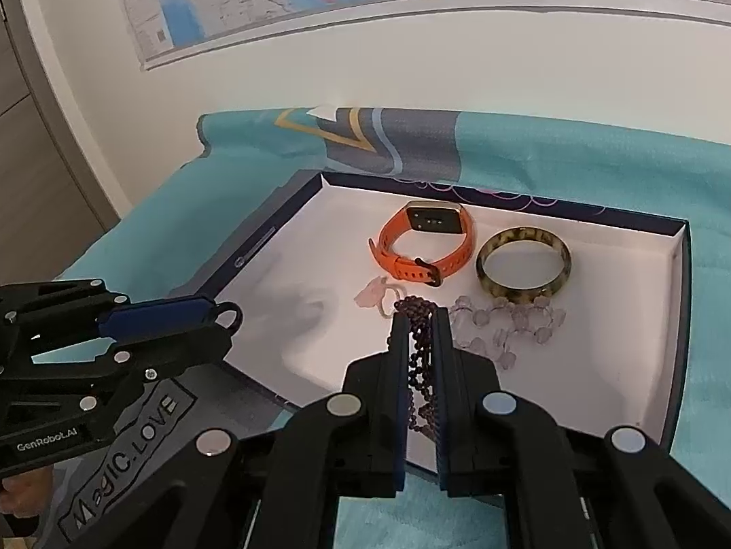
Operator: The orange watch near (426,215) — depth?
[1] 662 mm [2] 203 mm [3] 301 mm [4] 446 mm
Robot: [3] 301 mm
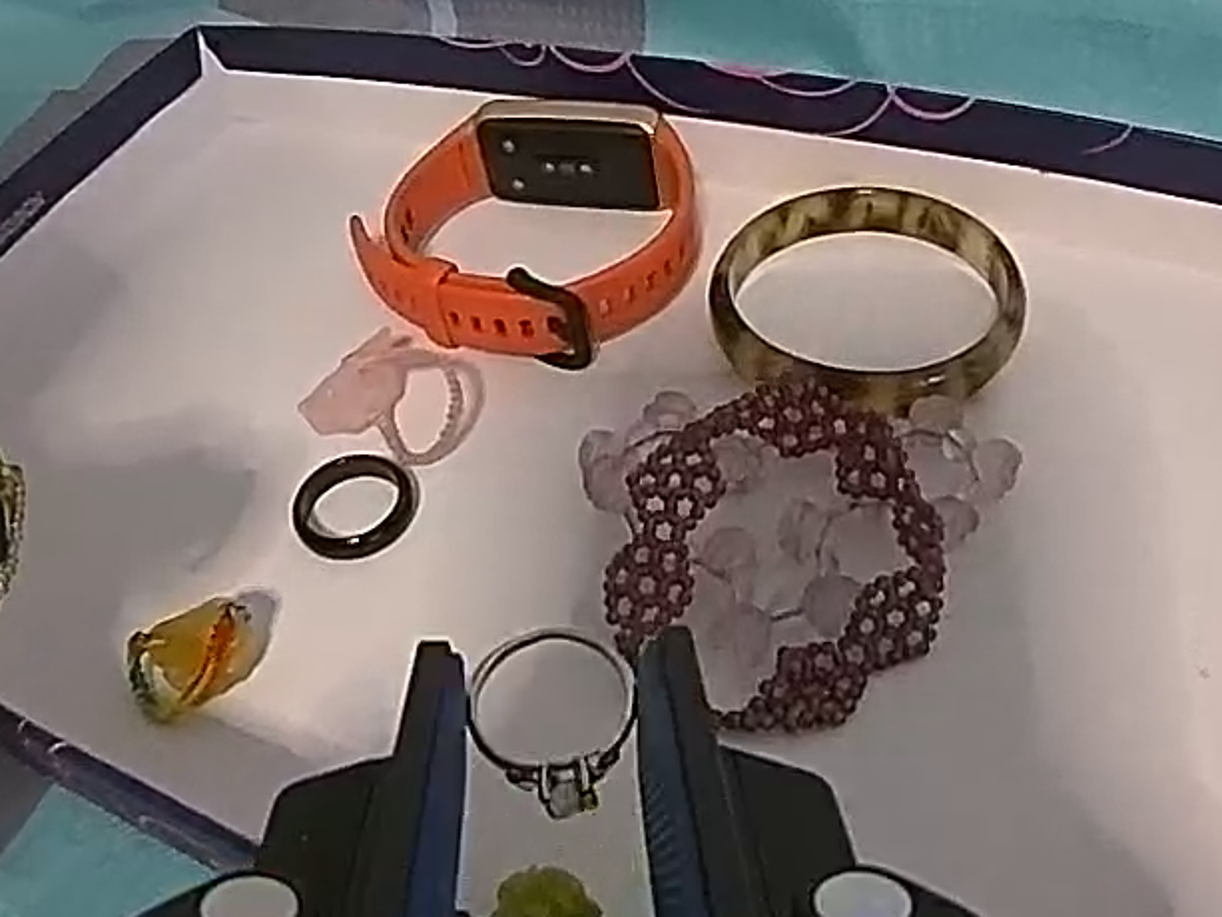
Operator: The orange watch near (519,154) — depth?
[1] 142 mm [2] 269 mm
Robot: [2] 269 mm
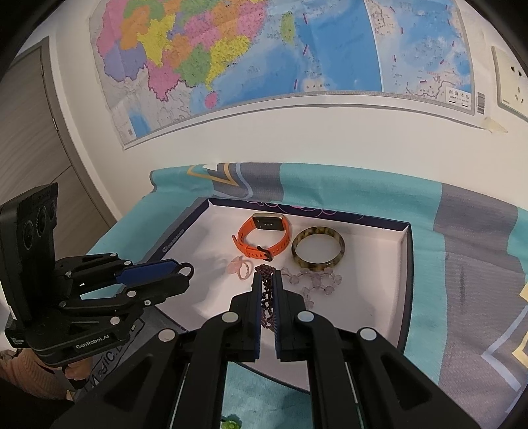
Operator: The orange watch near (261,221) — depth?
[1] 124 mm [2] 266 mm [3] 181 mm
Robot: [2] 266 mm
